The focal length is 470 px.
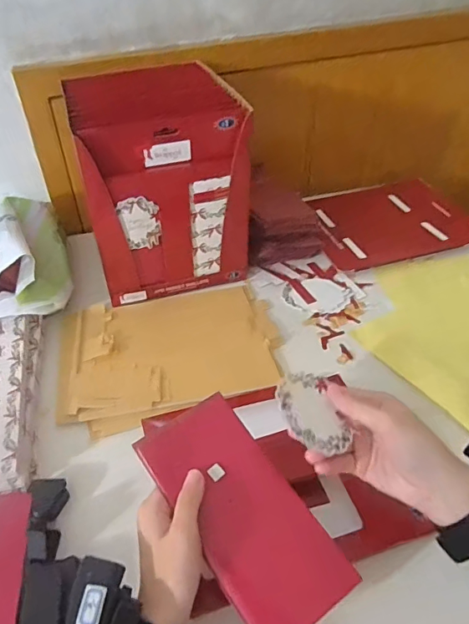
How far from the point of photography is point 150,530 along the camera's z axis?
330 mm

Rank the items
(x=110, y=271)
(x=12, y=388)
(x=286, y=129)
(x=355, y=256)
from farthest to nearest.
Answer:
(x=286, y=129) → (x=355, y=256) → (x=110, y=271) → (x=12, y=388)

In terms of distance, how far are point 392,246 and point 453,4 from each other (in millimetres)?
428

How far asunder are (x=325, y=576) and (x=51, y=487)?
0.264 m

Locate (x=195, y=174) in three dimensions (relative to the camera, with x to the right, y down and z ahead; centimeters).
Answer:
(-4.9, -16.6, 57.6)

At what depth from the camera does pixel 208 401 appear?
0.411m

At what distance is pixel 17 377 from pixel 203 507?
0.288 m

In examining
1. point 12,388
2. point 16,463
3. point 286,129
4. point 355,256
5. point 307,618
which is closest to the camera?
point 307,618

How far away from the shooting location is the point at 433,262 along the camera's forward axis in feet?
2.376

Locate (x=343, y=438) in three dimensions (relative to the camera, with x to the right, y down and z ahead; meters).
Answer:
(0.082, 0.097, 0.360)

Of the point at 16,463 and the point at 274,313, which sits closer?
the point at 16,463

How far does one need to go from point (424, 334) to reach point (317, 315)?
133mm

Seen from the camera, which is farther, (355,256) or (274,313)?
(355,256)

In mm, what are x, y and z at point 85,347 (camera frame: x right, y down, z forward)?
(-191, 47, 582)

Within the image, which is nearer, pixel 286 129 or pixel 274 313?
pixel 274 313

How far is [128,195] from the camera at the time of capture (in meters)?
0.557

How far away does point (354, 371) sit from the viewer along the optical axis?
22.10 inches

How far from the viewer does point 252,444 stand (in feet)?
1.268

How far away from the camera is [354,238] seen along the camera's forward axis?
76.5 cm

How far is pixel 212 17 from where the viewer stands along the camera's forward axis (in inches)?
28.21

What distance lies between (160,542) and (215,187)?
417 mm

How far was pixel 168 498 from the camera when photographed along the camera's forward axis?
35.2cm

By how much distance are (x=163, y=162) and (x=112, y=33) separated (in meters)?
0.277
